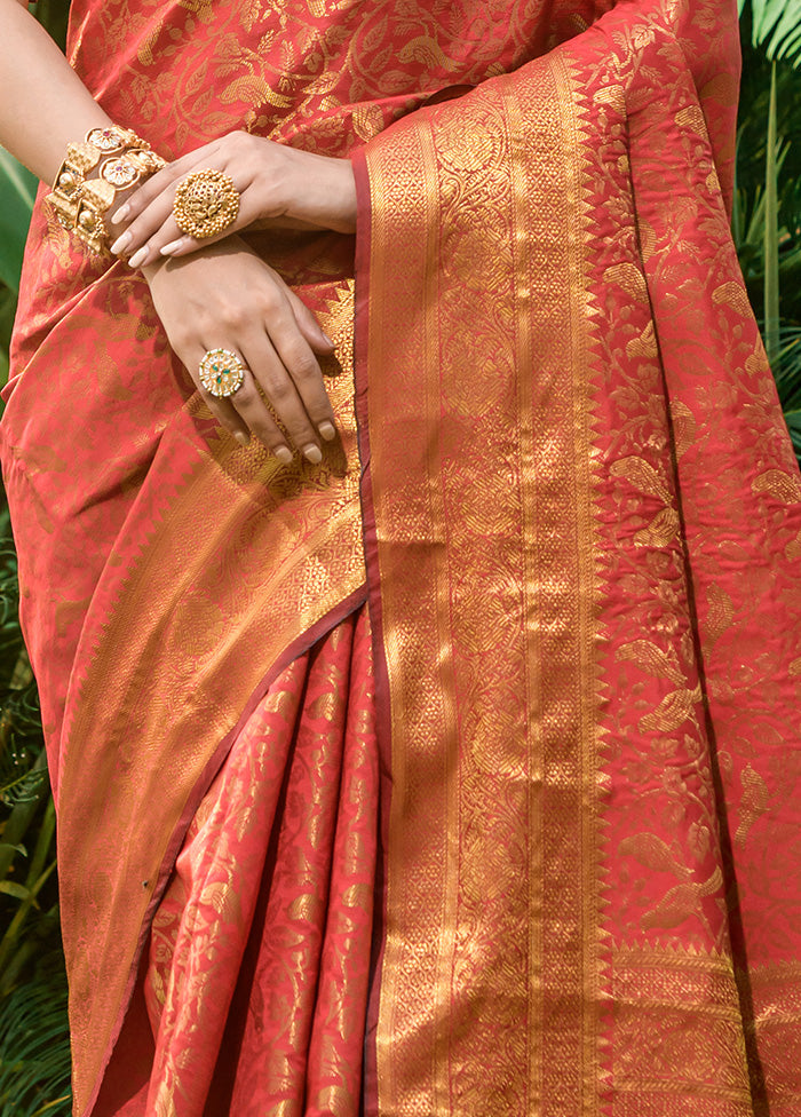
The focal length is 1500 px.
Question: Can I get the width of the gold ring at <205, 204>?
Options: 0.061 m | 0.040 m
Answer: 0.040 m

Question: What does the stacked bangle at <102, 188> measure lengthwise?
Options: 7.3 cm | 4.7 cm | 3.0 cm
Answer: 7.3 cm

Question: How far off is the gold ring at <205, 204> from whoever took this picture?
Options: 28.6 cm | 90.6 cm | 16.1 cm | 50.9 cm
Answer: 90.6 cm

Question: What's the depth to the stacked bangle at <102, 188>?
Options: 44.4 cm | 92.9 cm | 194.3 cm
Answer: 92.9 cm

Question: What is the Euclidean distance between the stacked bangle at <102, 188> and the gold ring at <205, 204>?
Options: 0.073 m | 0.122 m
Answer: 0.073 m

